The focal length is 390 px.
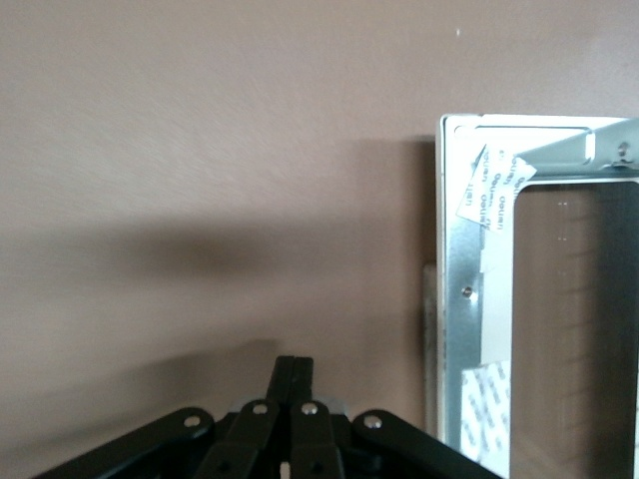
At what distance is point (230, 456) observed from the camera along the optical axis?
0.08 meters

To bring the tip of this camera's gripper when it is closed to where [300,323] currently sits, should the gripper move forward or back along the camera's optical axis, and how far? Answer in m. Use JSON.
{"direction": "forward", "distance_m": 0.046}

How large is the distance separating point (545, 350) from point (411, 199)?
0.460 feet

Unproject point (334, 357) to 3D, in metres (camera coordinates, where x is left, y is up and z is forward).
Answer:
(-0.006, -0.064, 0.208)

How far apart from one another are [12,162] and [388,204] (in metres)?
0.17

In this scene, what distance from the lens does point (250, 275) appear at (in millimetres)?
192

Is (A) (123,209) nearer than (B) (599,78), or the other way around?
(A) (123,209)

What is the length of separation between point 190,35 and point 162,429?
6.48 inches

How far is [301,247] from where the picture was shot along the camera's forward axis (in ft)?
0.65

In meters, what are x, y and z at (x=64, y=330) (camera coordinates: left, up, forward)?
(0.116, -0.040, 0.170)

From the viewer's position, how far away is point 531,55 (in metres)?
0.23

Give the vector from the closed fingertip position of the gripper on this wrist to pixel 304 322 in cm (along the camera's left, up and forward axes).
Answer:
(0.1, 1.0, 4.7)

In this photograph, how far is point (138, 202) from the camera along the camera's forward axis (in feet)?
0.57

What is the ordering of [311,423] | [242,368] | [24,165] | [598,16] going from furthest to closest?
[598,16] → [242,368] → [24,165] → [311,423]

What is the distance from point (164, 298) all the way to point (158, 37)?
120 mm

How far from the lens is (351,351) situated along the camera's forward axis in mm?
211

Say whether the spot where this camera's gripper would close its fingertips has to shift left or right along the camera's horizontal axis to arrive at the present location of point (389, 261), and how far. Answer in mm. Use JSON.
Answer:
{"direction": "right", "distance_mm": 46}

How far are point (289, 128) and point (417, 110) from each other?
7.4 centimetres

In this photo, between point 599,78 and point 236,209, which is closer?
point 236,209

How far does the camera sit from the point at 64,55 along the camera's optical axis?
0.533ft

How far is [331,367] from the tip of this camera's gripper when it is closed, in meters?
0.06

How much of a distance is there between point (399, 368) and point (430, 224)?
3.34 inches

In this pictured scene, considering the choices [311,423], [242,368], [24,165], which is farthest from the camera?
[242,368]

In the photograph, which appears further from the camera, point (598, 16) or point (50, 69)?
point (598, 16)

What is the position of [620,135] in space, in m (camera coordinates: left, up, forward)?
(-0.156, 0.055, 0.200)

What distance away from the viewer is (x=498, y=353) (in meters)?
0.20

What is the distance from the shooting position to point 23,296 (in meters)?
0.16
